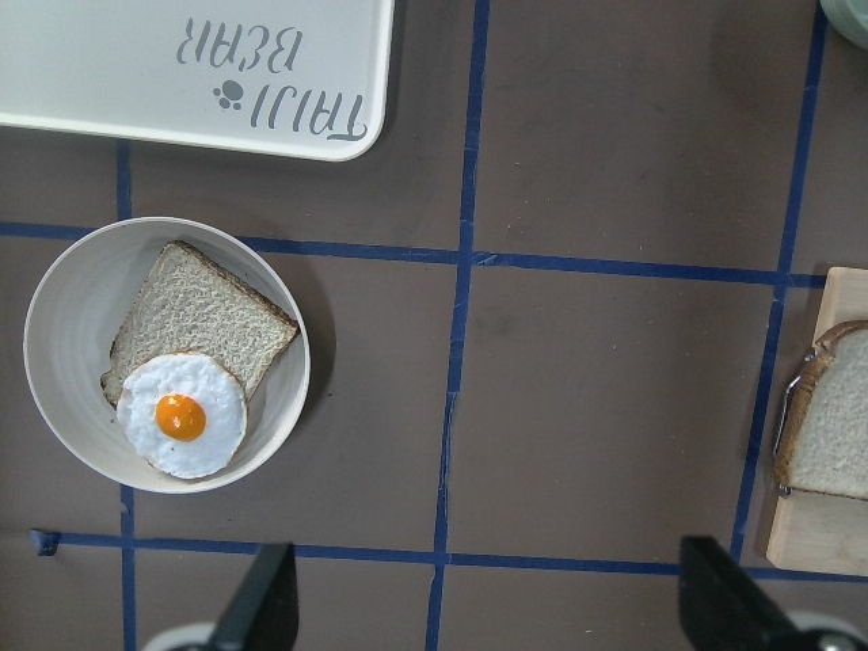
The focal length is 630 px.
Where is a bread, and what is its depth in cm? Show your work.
Location: (821, 457)
Opposite edges: (821, 337), (821, 492)
Apparent size = 492 - 337 = 155 px
Real size ≈ 11.7 cm
Depth = focal length · real size / apparent size = 630 · 11.7 / 155 = 47.6 cm
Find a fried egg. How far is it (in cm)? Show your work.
Location: (182, 406)
Opposite edges: (134, 371), (232, 454)
Apparent size = √((232 - 134)² + (454 - 371)²) = 128 px
Real size ≈ 9.1 cm
Depth = focal length · real size / apparent size = 630 · 9.1 / 128 = 44.8 cm
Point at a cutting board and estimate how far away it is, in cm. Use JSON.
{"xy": [818, 529], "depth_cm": 48.7}
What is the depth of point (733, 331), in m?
0.474
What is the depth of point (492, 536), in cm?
49.9
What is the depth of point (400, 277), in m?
0.462
